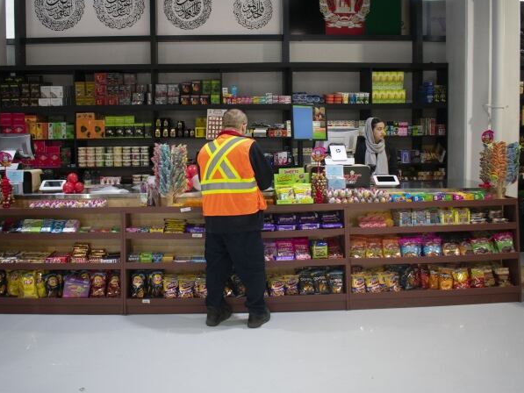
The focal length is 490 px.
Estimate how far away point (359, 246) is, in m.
4.16
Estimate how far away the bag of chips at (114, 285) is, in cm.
405.5
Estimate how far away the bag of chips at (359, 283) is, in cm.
410.2
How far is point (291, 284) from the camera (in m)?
4.07
